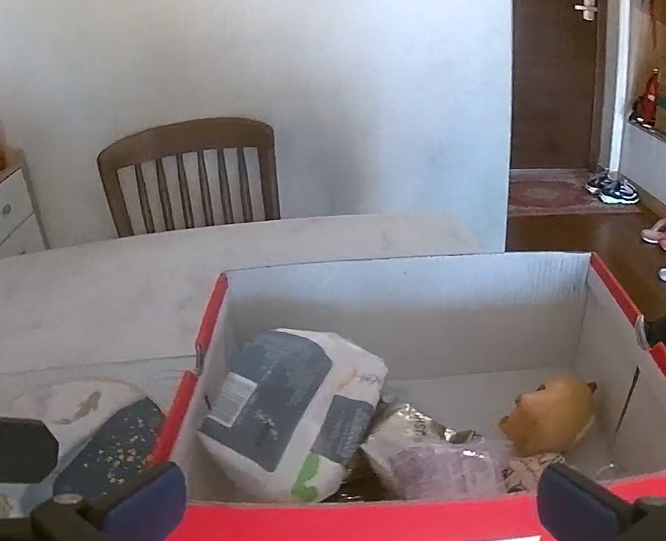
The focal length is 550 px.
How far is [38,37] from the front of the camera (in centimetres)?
116.3

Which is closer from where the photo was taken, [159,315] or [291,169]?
[159,315]

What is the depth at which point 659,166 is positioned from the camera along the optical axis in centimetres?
241.7

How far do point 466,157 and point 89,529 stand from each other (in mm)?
1396

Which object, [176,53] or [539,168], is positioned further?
[539,168]

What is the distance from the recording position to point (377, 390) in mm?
328

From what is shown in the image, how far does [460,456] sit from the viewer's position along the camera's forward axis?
0.919ft

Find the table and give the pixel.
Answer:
(303, 251)

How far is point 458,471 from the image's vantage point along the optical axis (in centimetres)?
27.3

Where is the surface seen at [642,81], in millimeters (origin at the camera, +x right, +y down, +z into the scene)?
(1681, -1106, 2560)

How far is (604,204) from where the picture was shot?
8.595ft

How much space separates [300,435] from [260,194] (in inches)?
43.47

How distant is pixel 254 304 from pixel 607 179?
285.2cm

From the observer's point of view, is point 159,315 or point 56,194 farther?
point 56,194

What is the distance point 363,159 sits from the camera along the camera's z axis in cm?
137.1

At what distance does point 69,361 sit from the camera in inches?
19.83

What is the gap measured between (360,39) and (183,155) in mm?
518

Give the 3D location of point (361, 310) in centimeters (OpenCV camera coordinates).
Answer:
(2.1, 2.9, 40.5)
